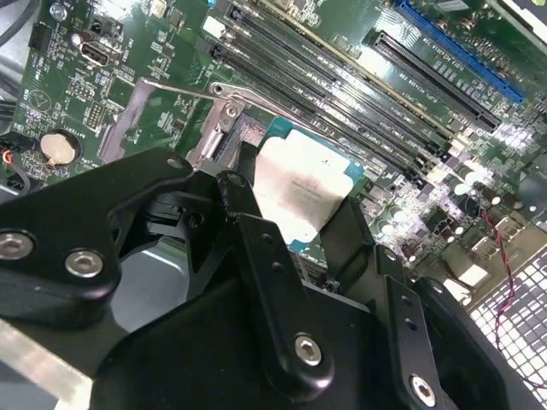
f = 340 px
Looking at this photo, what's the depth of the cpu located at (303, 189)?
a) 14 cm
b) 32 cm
a
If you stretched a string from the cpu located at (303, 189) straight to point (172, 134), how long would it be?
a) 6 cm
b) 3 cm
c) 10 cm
c
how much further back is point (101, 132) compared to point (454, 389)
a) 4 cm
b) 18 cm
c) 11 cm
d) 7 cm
c
